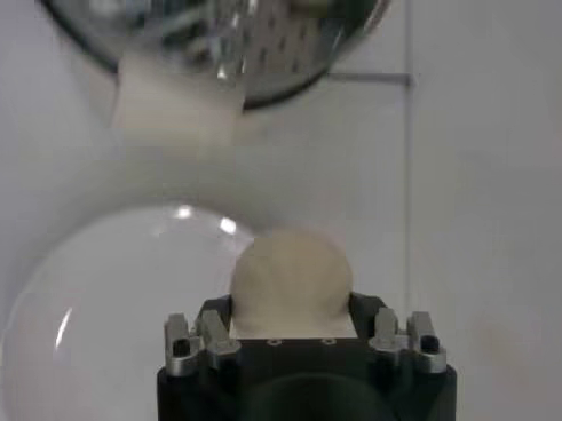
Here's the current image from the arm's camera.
So how far is the spot at column 158, row 125 from the spot at column 401, row 294? (Unit: inches) Just the number.
16.7
So how far is the spot at column 156, row 253 from the spot at column 108, row 219? (Unit: inches) Just the number.
2.5
So how far is the spot at column 295, row 359 from the spot at column 468, row 78? (Unit: inches) Just the number.
24.0
how much further back is the spot at column 158, row 125 compared to the spot at column 295, row 359
(Unit: inches) Just the number.
4.1
So which is further, the spot at column 156, row 253 or the spot at column 468, row 78?
spot at column 468, row 78
depth from camera for the spot at column 108, row 219
(Unit: inches) Just the number.
15.2
depth from camera for the spot at column 401, row 294
(Unit: inches) Just the number.
21.3
